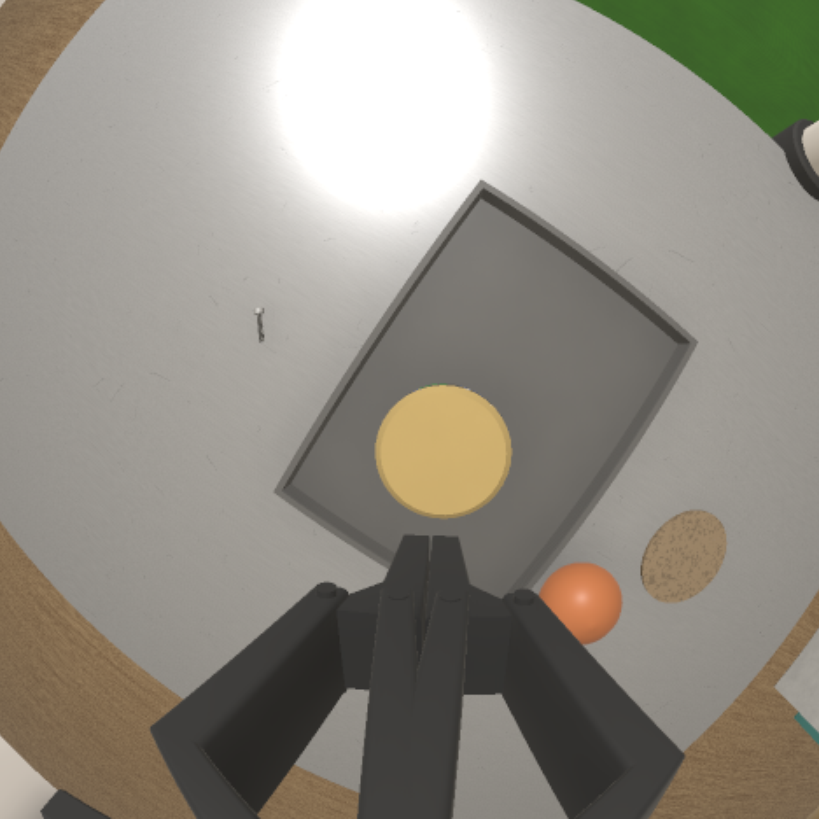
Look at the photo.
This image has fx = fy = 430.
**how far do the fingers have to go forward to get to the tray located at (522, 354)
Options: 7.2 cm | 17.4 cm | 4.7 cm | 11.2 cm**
17.4 cm

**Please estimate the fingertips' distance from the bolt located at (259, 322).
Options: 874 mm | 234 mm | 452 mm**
234 mm

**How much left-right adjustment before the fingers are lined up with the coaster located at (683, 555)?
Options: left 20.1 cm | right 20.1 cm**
right 20.1 cm

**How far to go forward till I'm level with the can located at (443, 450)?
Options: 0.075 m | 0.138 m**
0.138 m

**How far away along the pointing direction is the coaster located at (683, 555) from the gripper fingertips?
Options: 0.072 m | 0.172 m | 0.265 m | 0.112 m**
0.172 m

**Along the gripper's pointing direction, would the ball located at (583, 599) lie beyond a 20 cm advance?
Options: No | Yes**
No

